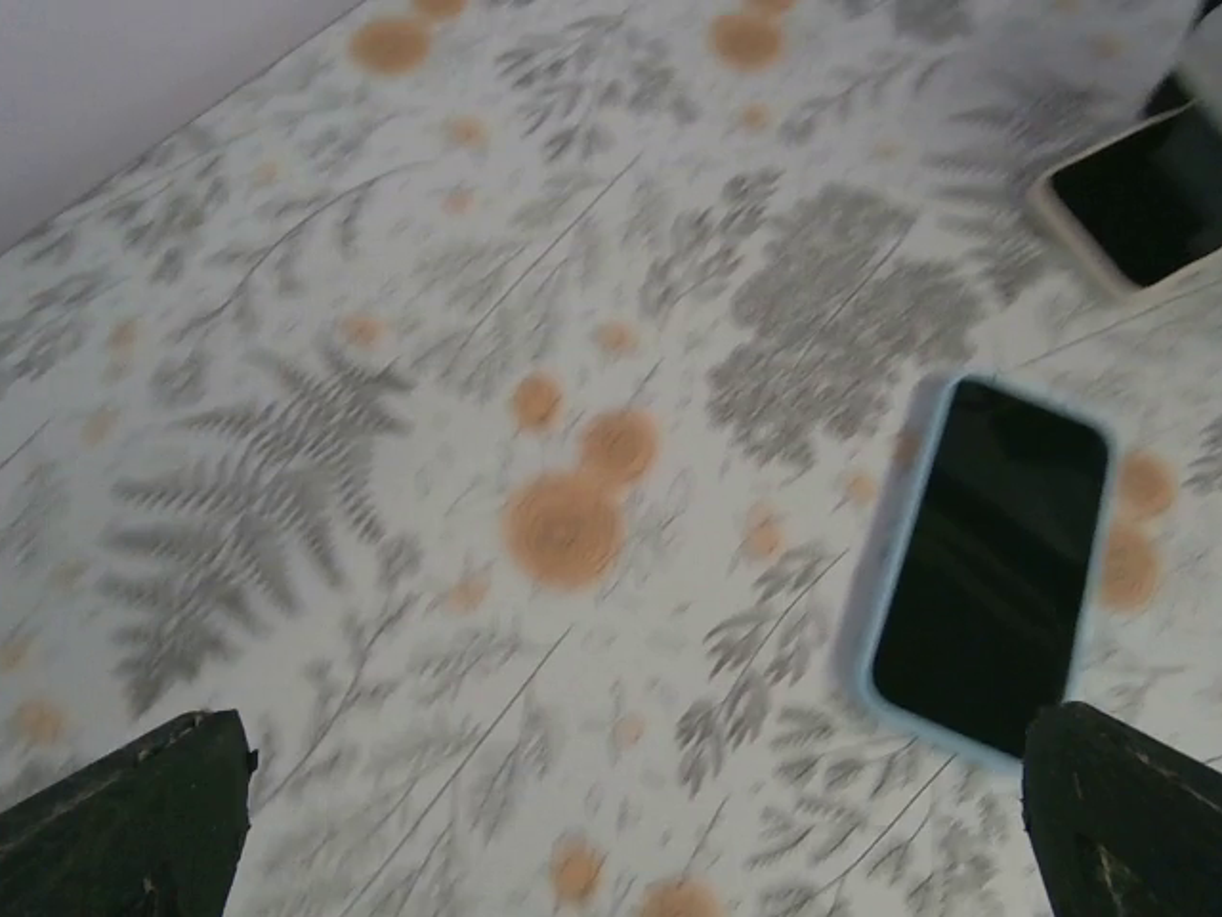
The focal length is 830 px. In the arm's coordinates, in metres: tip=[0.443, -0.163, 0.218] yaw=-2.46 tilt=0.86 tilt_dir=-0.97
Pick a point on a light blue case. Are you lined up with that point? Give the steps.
Light blue case: pixel (974, 753)
Going straight down, the gripper lands at: (579, 800)
Error right in the picture ≈ 0.140 m
Error up in the picture ≈ 0.014 m
Picture right, in the arm's axes = (cos(yaw), sin(yaw)) = (cos(-2.46), sin(-2.46)) = (-0.777, -0.630)
Picture up, in the arm's axes = (-sin(yaw), cos(yaw)) = (0.630, -0.777)
Move = error right × picture right + error up × picture up = 0.140 × (-0.777, -0.630) + 0.014 × (0.630, -0.777) = (-0.100, -0.099) m
New position = tip + move = (0.443, -0.163) + (-0.100, -0.099) = (0.343, -0.262) m
Distance to move = √((-0.100)² + (-0.099)²) = 0.141 m
Lined up (within 0.02 m)? 0.141 ≥ 0.02, so no
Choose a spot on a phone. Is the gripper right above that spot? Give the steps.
Phone: pixel (986, 572)
Going straight down, the gripper lands at: (579, 800)
Error right in the picture ≈ 0.153 m
Error up in the picture ≈ 0.079 m
Picture right, in the arm's axes = (cos(yaw), sin(yaw)) = (cos(-2.46), sin(-2.46)) = (-0.777, -0.630)
Picture up, in the arm's axes = (-sin(yaw), cos(yaw)) = (0.630, -0.777)
Move = error right × picture right + error up × picture up = 0.153 × (-0.777, -0.630) + 0.079 × (0.630, -0.777) = (-0.069, -0.158) m
New position = tip + move = (0.443, -0.163) + (-0.069, -0.158) = (0.374, -0.321) m
Distance to move = √((-0.069)² + (-0.158)²) = 0.172 m
Lined up (within 0.02 m)? 0.172 ≥ 0.02, so no
